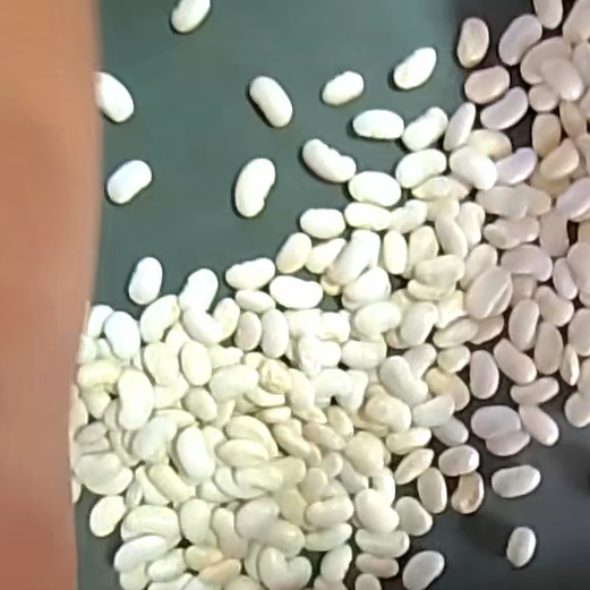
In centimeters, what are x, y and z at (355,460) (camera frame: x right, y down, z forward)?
(2.6, 7.2, 33.7)

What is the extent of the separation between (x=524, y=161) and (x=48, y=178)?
213mm

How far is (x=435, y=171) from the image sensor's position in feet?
1.08

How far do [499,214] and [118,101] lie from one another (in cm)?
17.0

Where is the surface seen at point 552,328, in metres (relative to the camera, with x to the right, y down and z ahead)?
(0.113, 0.015, 0.336)

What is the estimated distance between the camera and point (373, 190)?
329 millimetres

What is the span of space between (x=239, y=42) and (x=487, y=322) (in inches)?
6.38

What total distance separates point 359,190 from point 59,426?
17.5cm

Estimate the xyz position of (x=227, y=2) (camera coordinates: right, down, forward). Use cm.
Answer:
(-2.9, -12.3, 32.1)

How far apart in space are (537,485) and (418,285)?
0.11 m

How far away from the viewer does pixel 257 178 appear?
12.77 inches

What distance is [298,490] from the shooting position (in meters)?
0.34

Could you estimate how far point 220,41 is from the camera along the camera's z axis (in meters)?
0.32

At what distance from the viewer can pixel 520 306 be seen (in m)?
0.34

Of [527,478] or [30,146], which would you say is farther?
[527,478]

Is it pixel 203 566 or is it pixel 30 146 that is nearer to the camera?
pixel 30 146

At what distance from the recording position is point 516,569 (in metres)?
0.35

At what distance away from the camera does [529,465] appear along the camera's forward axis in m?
0.35

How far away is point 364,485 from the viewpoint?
34.0 centimetres

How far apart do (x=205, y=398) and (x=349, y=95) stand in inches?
5.61

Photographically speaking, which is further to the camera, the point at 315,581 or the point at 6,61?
the point at 315,581
